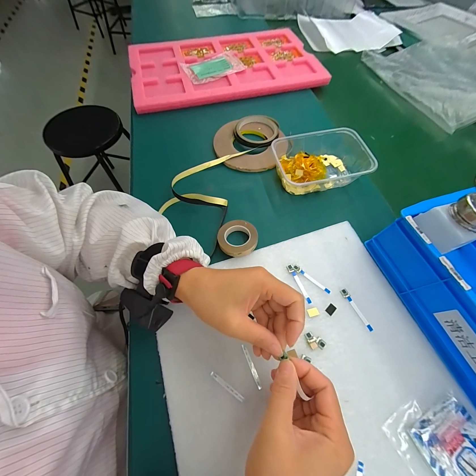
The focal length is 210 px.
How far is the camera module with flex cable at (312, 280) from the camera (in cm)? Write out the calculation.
Edges: (293, 266), (330, 293)
Physical size ≈ 6.6 cm
Apparent size = √((330 - 293)² + (293 - 266)²) = 46 px
Depth = focal length · physical size / apparent size = 210 · 6.6 / 46 = 30.1 cm
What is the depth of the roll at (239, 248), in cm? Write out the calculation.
Edges: (216, 238), (257, 238)
Physical size ≈ 6.5 cm
Apparent size = 257 - 216 = 41 px
Depth = focal length · physical size / apparent size = 210 · 6.5 / 41 = 33.3 cm
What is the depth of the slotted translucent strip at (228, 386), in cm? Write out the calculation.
Edges: (210, 373), (243, 400)
Physical size ≈ 5.0 cm
Apparent size = √((243 - 210)² + (400 - 373)²) = 43 px
Depth = focal length · physical size / apparent size = 210 · 5.0 / 43 = 24.4 cm
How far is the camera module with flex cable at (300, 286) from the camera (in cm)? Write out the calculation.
Edges: (288, 265), (310, 303)
Physical size ≈ 6.5 cm
Apparent size = √((310 - 288)² + (303 - 265)²) = 44 px
Depth = focal length · physical size / apparent size = 210 · 6.5 / 44 = 31.0 cm
